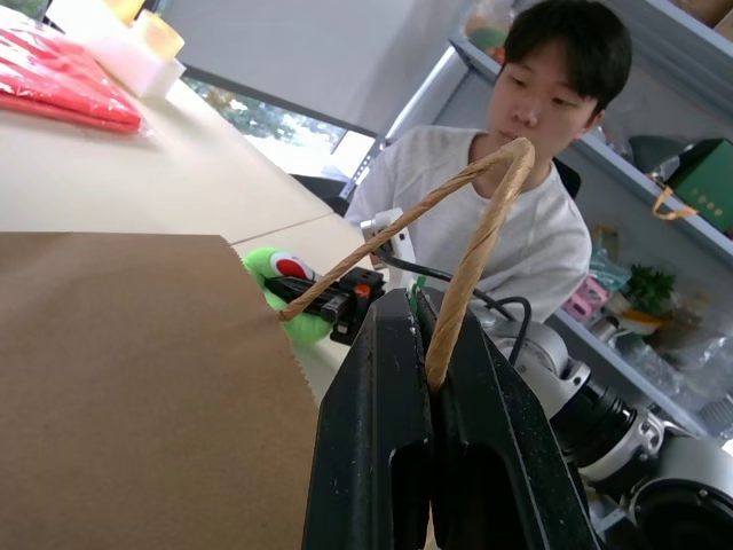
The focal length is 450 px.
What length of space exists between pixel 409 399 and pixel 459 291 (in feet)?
0.061

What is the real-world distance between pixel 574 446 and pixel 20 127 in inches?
20.30

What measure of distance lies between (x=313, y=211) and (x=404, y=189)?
10.85 inches

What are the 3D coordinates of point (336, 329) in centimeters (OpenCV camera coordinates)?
(-2.6, 4.6, 37.1)

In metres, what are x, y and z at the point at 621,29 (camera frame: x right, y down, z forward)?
(0.333, -0.321, 0.589)

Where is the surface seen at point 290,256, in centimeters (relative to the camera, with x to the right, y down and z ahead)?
(-6.6, -1.5, 38.7)

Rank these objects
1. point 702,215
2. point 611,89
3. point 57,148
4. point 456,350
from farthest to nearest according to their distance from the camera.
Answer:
1. point 702,215
2. point 611,89
3. point 57,148
4. point 456,350

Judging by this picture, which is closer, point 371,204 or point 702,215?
point 371,204

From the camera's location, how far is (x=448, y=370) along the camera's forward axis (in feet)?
0.213

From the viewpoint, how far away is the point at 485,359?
0.219 ft

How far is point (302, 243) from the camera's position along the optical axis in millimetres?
570

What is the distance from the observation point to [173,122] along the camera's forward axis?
1.966 ft

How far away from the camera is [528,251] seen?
79.6cm

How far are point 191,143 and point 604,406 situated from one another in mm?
545

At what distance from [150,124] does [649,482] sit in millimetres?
611

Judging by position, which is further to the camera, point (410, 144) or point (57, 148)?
point (410, 144)

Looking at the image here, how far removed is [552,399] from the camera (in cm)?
29.9

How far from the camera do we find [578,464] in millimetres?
311

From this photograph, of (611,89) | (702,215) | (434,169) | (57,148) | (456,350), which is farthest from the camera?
(702,215)

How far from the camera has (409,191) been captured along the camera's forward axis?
2.919ft

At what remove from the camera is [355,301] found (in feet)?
1.188

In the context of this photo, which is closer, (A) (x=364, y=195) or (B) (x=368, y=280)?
(B) (x=368, y=280)

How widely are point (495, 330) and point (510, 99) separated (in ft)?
1.567
